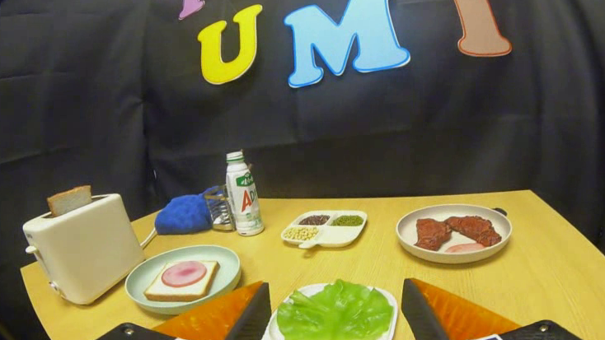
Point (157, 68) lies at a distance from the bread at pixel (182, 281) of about 1.141 m.
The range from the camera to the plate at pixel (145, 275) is 0.359 m.
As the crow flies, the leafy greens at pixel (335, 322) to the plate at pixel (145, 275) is 0.335 m.
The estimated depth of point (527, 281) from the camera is 0.211 m.
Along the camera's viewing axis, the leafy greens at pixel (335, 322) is 0.221 m out.
